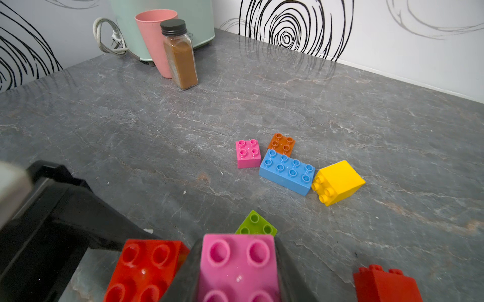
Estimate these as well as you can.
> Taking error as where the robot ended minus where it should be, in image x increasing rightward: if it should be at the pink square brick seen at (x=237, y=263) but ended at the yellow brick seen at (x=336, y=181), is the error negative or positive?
Positive
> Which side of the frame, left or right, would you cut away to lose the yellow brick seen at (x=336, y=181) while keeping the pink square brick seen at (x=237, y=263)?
Right
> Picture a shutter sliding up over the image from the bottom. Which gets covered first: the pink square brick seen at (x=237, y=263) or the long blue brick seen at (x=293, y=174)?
The pink square brick
